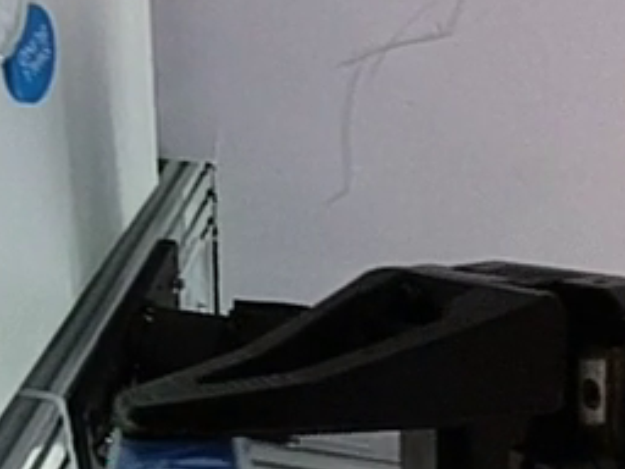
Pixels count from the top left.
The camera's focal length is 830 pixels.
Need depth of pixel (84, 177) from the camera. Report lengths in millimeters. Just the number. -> 483
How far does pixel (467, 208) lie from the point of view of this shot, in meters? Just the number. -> 0.678
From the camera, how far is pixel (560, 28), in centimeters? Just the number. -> 59.6
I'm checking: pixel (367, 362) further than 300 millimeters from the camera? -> no
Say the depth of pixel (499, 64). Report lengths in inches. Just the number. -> 24.2
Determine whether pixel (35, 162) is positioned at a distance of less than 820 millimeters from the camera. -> yes
